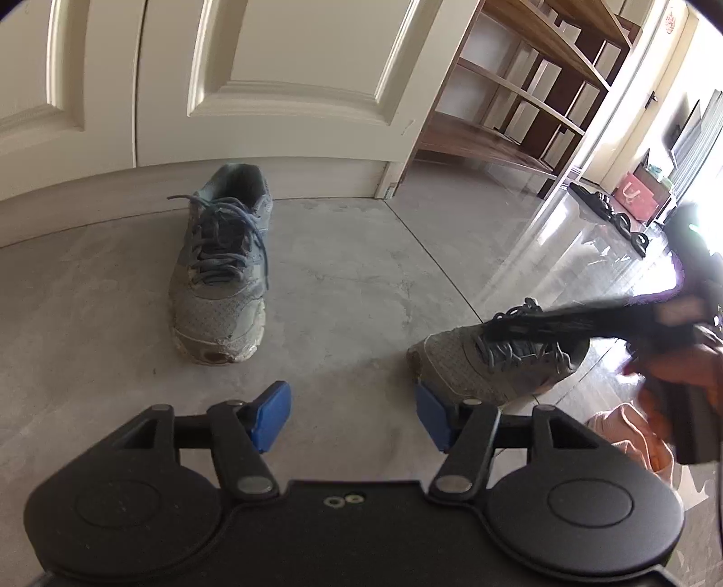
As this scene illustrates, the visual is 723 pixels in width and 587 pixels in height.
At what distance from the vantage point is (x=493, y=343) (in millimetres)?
324

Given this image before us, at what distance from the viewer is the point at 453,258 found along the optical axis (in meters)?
0.514

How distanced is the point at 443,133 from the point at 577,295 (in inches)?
18.15

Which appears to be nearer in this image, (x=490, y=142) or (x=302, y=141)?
(x=302, y=141)

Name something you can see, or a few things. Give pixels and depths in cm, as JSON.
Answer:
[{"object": "door", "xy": [280, 54], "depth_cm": 28.1}]

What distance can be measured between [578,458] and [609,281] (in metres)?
0.941

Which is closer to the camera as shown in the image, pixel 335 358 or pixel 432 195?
pixel 335 358

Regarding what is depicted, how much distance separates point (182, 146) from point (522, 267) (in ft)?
1.923

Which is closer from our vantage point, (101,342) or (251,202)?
(101,342)

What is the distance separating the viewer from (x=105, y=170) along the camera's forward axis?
0.925 ft

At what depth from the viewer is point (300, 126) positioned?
1.219 feet

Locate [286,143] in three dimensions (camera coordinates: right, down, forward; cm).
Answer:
(-8.8, -21.4, 38.4)

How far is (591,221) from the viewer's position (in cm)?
106.7

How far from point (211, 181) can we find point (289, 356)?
21.7 cm

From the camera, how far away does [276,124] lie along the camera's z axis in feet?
1.160

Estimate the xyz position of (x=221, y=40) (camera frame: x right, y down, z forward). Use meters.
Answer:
(-0.137, -0.277, 0.240)

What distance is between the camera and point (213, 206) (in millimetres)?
275

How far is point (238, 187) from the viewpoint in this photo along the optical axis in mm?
354
